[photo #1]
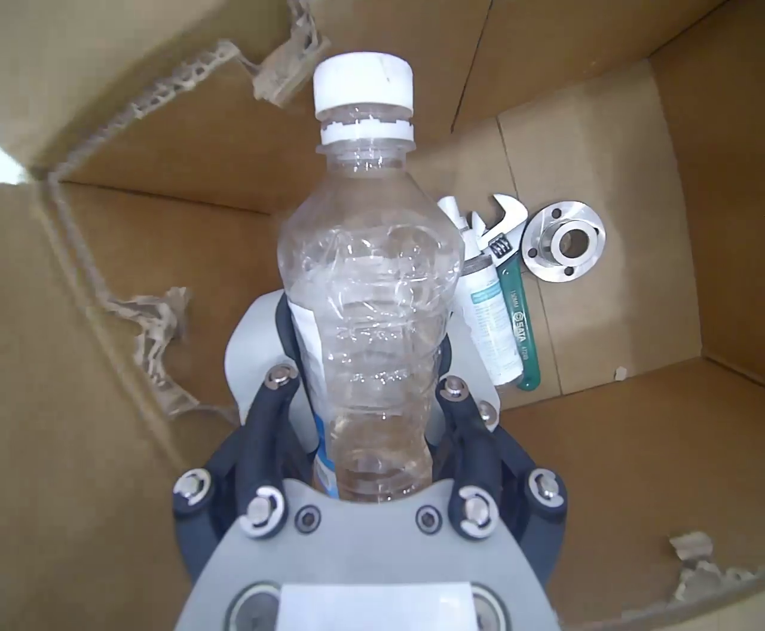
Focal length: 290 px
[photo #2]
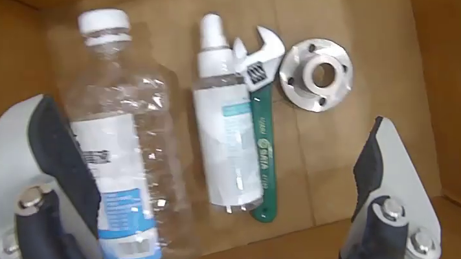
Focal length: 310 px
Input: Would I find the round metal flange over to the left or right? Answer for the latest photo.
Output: Right
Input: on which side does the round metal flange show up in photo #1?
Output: Right
